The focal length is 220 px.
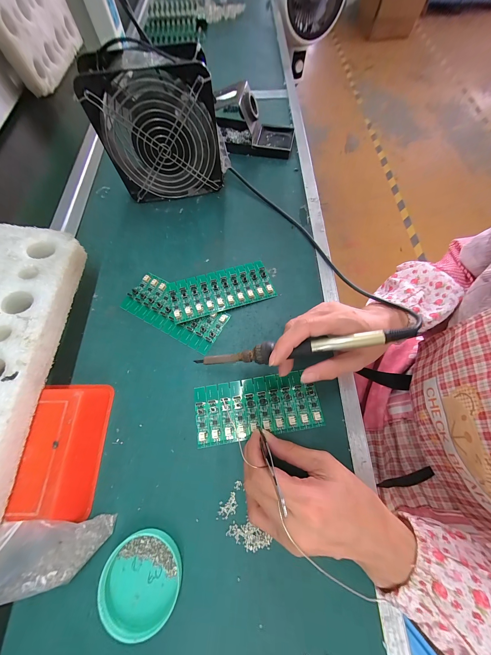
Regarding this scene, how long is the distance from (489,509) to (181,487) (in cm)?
29.9

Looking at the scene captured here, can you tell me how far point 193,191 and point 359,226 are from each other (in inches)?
52.94

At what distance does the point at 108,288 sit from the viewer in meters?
0.312

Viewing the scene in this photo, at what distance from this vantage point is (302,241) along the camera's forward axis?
0.335 meters

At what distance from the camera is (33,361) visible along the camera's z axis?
0.692ft

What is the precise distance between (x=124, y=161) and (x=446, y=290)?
0.447m

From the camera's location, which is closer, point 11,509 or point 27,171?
point 11,509

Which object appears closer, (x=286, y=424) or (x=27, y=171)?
(x=286, y=424)

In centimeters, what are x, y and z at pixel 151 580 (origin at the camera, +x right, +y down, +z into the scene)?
(-8.3, 22.6, 19.8)

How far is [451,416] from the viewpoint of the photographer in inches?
8.97

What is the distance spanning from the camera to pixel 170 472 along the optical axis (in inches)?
9.11

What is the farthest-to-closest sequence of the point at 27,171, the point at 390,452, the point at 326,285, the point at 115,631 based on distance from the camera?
the point at 27,171
the point at 390,452
the point at 326,285
the point at 115,631

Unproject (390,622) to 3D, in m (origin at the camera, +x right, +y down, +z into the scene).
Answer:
(0.122, 0.249, 0.187)

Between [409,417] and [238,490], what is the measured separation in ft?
0.869

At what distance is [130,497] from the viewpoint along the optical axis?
0.731 ft

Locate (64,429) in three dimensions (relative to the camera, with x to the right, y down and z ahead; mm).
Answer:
(-172, 97, 210)

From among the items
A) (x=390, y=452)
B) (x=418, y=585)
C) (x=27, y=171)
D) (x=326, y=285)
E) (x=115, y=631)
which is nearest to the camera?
(x=418, y=585)

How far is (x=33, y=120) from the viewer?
49.6cm

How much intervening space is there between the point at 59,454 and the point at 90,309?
17.4cm

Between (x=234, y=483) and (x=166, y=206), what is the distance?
40.2 centimetres

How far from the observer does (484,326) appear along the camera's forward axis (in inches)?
8.24

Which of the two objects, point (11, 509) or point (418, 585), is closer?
point (418, 585)

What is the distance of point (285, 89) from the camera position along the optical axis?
0.483 m
